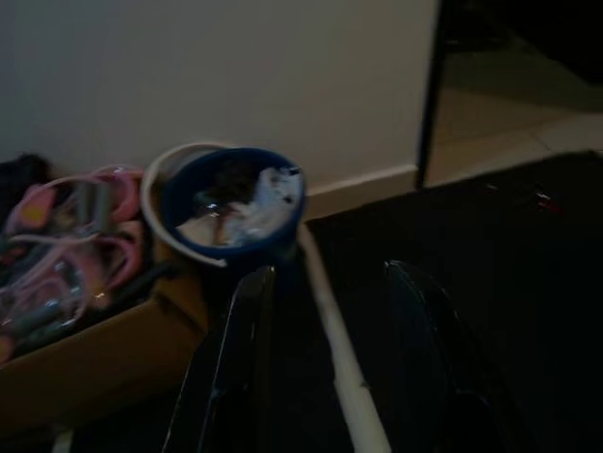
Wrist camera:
dist the spot at pixel (410, 154) to the spot at pixel (371, 387) (cm): 58.4
measured distance the spot at pixel (296, 149) to the spot at pixel (498, 204) (cm): 56.5
dist the spot at pixel (250, 149) to the spot at pixel (433, 72) (cm): 44.9
